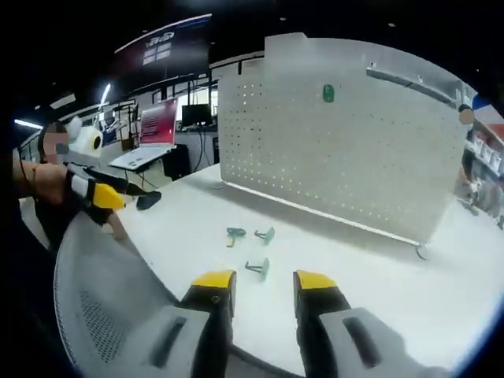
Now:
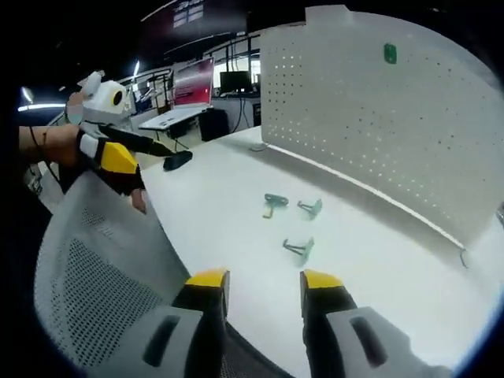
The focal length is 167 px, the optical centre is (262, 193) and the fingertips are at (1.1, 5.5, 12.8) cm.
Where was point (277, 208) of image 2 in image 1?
[238, 238]
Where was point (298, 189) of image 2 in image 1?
[254, 221]
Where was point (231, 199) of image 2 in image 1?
[199, 234]
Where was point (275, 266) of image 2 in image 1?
[240, 283]
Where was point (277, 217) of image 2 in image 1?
[238, 246]
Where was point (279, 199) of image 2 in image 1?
[239, 231]
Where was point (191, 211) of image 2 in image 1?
[167, 245]
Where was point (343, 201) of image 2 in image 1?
[294, 226]
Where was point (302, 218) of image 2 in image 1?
[258, 244]
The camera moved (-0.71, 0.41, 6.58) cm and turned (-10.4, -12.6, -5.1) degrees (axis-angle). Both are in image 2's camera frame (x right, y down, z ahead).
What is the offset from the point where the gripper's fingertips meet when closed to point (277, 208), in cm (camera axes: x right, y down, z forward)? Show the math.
Same point in image 1: (238, 238)
Lens distortion: small
Without the rotation = (238, 238) rotated by (10.4, 12.6, 5.1) degrees = (273, 206)
Disparity in x = 273 - 277 = -4 px, too small to triangulate
Depth by eye: about 29.9 cm
Right of the camera = (x - centre x) * depth / focal length = (277 - 262) * 29.9 / 167 = 2.7 cm
Down from the camera = (y - centre y) * depth / focal length = (208 - 193) * 29.9 / 167 = 2.7 cm
Offset = (right, down, depth) - fingertips = (2.7, 2.7, 29.9) - (1.1, 5.5, 12.8) = (1.6, -2.8, 17.1) cm
Would the fingertips close on that exact spot? no
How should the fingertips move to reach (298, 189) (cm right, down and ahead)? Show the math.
Same point in image 1: (254, 221)
Lens distortion: small
Without the rotation = (254, 221) rotated by (10.4, 12.6, 5.1) degrees = (290, 191)
Disparity in x = 290 - 298 = -8 px, too small to triangulate
Depth by eye: about 34.3 cm
Right of the camera = (x - centre x) * depth / focal length = (298 - 262) * 34.3 / 167 = 7.4 cm
Down from the camera = (y - centre y) * depth / focal length = (189 - 193) * 34.3 / 167 = -0.8 cm
Offset = (right, down, depth) - fingertips = (7.4, -0.8, 34.3) - (1.1, 5.5, 12.8) = (6.3, -6.3, 21.5) cm
Would the fingertips close on that exact spot? no
